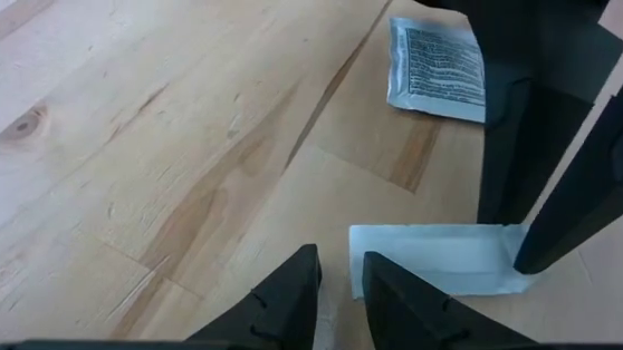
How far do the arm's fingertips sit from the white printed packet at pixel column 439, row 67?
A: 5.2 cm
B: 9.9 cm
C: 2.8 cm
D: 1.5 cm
B
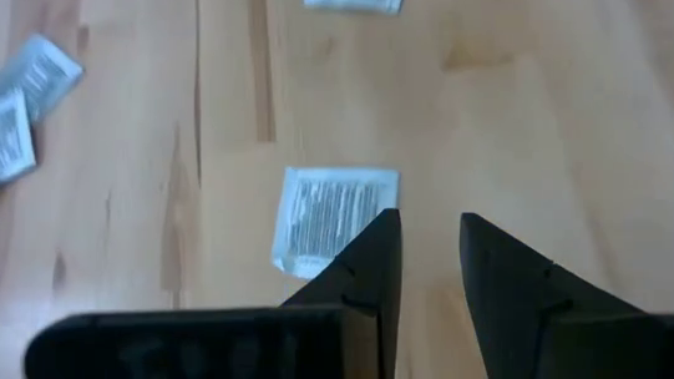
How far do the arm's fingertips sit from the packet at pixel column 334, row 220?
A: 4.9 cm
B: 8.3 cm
B
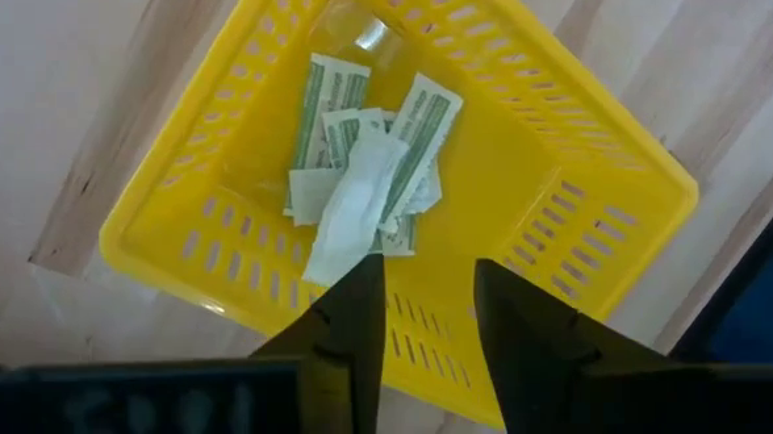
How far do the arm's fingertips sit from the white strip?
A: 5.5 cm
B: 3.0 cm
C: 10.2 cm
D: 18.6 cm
A
